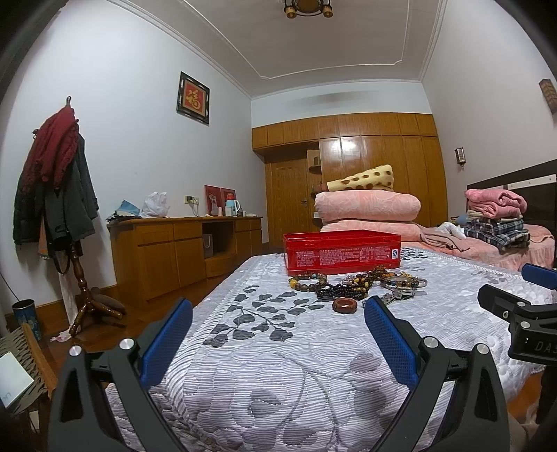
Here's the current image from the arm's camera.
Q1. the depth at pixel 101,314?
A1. 99.3 centimeters

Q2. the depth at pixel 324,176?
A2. 354.9 centimeters

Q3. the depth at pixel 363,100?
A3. 315.8 centimeters

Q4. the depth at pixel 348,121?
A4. 328.8 centimeters

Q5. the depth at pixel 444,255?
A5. 44.2 centimeters

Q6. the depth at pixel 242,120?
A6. 355.7 centimeters

